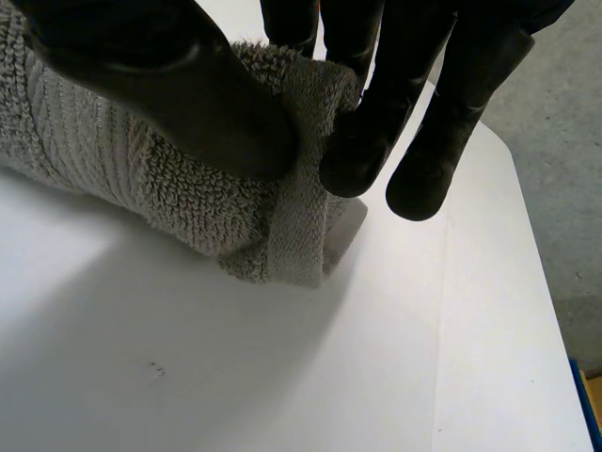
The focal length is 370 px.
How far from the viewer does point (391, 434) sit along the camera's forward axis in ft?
0.56

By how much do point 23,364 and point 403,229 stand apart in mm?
224

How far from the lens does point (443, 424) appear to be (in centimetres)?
19.0

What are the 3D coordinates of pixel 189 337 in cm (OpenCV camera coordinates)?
(-4.5, 4.7, 15.2)

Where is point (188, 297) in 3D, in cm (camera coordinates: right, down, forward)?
(-4.8, 3.2, 16.2)

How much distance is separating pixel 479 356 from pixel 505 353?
31mm

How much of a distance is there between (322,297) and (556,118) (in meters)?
0.62

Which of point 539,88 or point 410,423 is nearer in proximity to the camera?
point 410,423

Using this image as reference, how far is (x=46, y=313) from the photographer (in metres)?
0.13

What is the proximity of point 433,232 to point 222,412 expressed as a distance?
0.21 metres

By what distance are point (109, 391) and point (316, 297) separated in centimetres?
10.3

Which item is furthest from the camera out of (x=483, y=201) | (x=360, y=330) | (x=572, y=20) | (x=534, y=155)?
(x=534, y=155)

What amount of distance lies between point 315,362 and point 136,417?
8.0 centimetres

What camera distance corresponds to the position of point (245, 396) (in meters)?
0.15

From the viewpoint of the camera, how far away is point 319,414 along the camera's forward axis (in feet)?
0.52

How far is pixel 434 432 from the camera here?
18.4cm

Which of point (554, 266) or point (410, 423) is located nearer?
point (410, 423)

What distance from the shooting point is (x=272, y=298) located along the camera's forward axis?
0.589 ft

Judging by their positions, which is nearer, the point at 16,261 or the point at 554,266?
the point at 16,261

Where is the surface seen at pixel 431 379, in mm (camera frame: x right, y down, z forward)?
(74, 87, 205)

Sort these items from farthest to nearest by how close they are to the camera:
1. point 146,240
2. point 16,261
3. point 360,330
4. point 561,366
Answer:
point 561,366 > point 360,330 > point 146,240 > point 16,261

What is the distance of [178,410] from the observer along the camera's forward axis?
0.13m

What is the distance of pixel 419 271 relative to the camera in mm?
250
